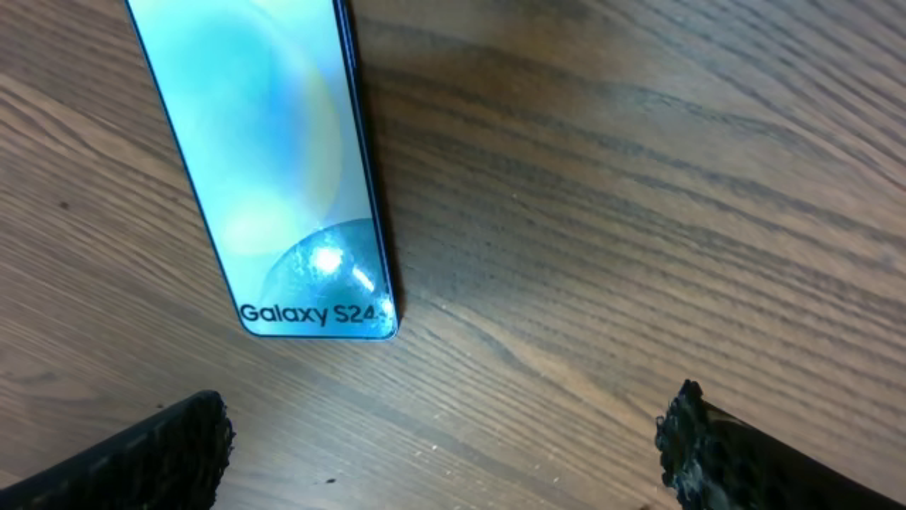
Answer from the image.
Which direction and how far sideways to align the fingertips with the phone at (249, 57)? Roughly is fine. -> left 7 cm
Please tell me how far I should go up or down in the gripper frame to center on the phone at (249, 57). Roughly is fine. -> up 6 cm
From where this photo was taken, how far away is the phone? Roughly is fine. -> 15 cm
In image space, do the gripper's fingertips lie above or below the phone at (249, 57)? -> below
